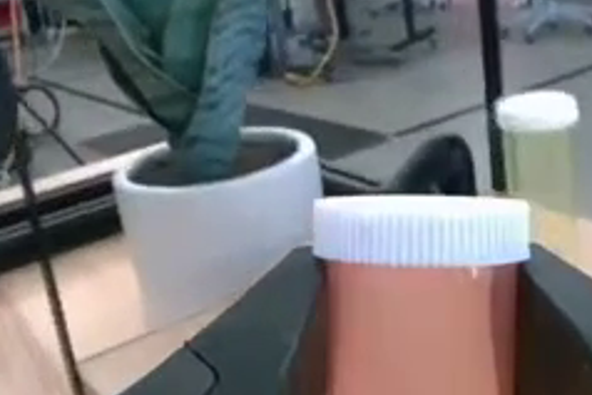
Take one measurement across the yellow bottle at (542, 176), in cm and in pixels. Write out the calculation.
True size ≈ 2.3 cm
Opposite edges: (508, 176), (575, 176)
Size in the image = 575 − 508 = 67 px
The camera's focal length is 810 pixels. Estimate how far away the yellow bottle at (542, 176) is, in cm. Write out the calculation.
Depth = focal length × true size ÷ size in the image = 810 × 2.3 ÷ 67 = 27.8 cm
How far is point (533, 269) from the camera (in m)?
0.096
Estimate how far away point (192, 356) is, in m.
0.072
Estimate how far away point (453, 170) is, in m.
0.468
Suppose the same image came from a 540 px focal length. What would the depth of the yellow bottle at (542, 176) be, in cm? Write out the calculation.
Depth = focal length × true size ÷ size in the image = 540 × 2.3 ÷ 67 = 18.5 cm
